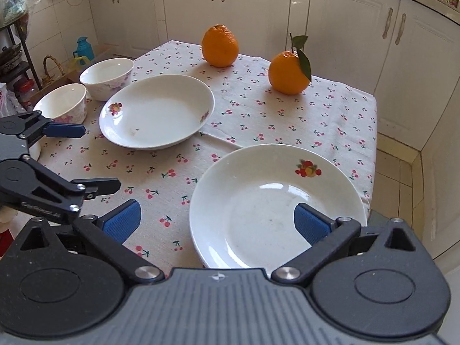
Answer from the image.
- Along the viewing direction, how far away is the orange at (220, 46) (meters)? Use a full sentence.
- Relative to the camera, the orange at (220, 46) sits at a depth of 0.466 meters.
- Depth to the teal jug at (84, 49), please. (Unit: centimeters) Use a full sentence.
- From the lens, the teal jug at (84, 49) is about 148.1 centimeters away.
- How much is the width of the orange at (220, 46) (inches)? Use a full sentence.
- To grasp the orange at (220, 46), the gripper must open about 3.2 inches.
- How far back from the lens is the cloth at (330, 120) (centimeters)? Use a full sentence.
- The cloth at (330, 120) lies at roughly 37.8 centimeters from the camera.
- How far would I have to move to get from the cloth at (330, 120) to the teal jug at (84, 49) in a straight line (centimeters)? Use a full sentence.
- The teal jug at (84, 49) lies at a distance from the cloth at (330, 120) of about 176.9 centimeters.
